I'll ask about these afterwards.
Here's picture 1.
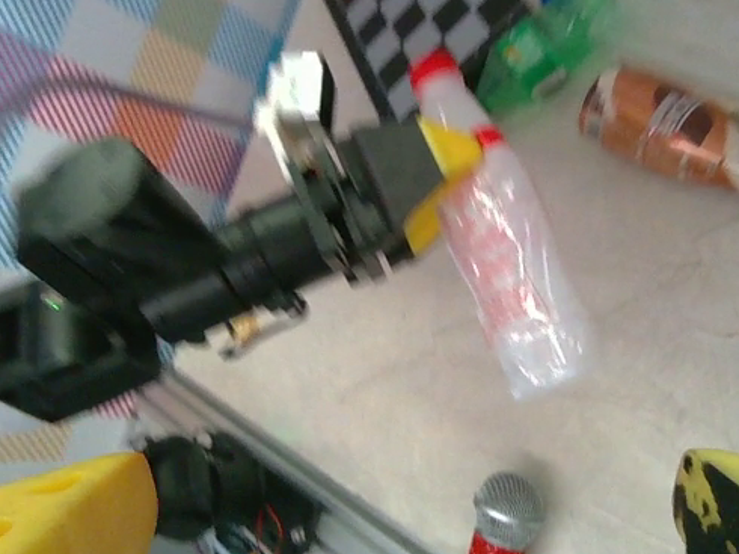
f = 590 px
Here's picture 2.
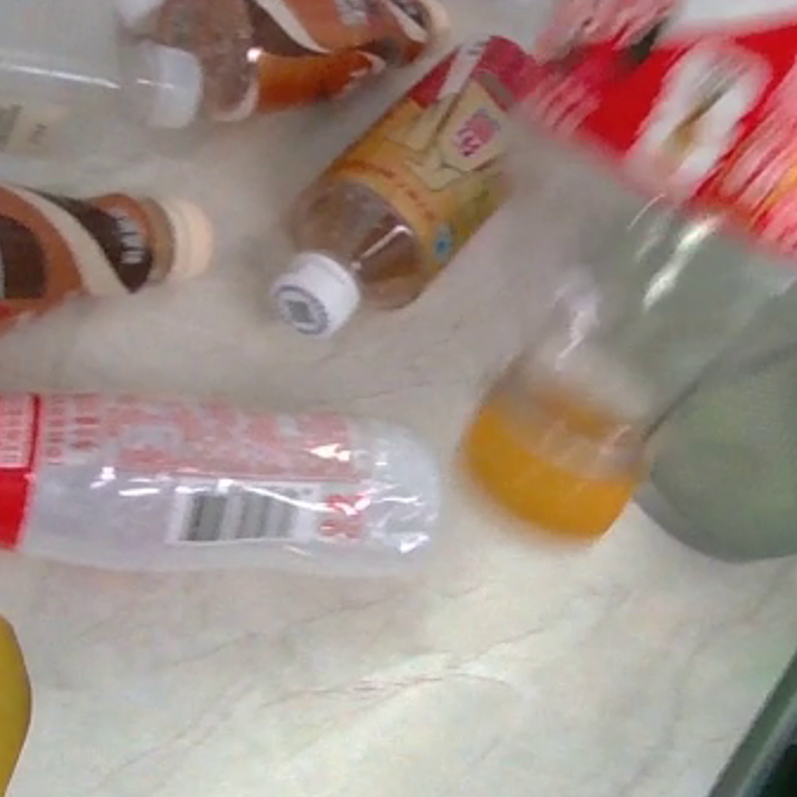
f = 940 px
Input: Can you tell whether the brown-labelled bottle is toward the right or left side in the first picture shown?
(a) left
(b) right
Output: b
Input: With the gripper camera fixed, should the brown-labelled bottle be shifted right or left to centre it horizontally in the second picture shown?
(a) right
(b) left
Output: a
